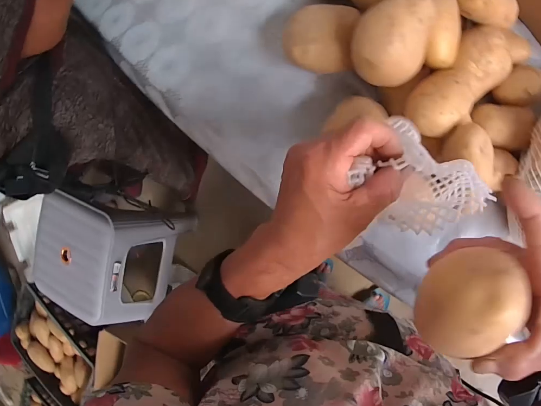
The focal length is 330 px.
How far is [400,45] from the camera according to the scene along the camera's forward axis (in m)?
0.292

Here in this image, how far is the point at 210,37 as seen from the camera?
1.477 ft

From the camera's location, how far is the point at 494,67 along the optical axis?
32.5 cm

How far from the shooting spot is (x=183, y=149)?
36.30 inches

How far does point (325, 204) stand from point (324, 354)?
141 mm

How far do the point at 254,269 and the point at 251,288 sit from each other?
0.015 metres

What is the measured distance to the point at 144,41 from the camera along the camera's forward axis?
0.468 metres

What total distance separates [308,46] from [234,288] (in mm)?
288

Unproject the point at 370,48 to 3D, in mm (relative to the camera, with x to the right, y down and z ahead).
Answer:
(96, -160, 307)

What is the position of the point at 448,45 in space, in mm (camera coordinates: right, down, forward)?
(202, -190, 323)

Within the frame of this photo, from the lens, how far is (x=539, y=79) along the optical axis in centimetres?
32.9

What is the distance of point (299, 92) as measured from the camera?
433 millimetres

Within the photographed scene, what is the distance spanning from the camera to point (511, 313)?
0.385 feet

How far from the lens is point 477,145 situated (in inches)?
11.31

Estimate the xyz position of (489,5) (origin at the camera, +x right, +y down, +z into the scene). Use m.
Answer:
(0.248, -0.244, 0.286)

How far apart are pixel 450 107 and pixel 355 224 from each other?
0.191 metres
